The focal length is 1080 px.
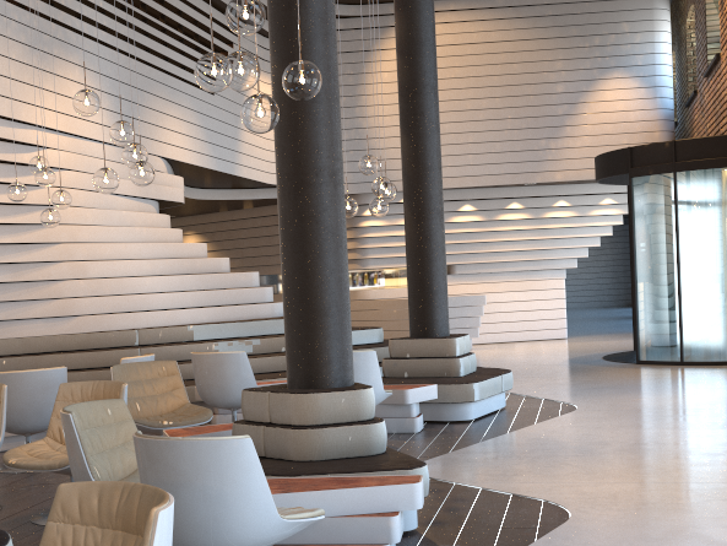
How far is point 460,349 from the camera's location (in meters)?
10.0

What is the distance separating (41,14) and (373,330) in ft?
16.0

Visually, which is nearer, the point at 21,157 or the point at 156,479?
the point at 156,479

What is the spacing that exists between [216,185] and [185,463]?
13.6 metres

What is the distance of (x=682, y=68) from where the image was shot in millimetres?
19555

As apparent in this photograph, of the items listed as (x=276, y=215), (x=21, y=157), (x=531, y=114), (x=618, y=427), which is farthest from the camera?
(x=276, y=215)

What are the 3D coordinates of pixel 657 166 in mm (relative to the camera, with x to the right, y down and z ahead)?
(3629, -1311, 13953)

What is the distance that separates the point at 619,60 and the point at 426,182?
9.21m

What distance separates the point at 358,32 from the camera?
18.1m

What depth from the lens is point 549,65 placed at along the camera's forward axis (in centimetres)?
1826

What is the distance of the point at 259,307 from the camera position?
39.1 feet

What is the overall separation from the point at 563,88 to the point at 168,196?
8.08 meters

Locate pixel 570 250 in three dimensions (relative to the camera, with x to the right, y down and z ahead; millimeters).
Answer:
(3668, -378, 19801)

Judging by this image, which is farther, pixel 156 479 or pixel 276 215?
pixel 276 215

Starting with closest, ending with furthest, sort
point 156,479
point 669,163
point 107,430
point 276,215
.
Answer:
point 156,479 < point 107,430 < point 669,163 < point 276,215

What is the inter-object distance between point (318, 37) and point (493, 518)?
273 cm

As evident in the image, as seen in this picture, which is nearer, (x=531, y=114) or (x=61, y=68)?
(x=61, y=68)

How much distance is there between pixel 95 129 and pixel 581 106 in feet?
31.6

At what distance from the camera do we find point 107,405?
17.4ft

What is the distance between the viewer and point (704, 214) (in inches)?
538

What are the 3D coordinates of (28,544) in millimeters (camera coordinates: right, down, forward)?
(-1757, 1425, 5490)

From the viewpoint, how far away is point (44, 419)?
7.78m

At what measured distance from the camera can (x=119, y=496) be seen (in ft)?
9.75
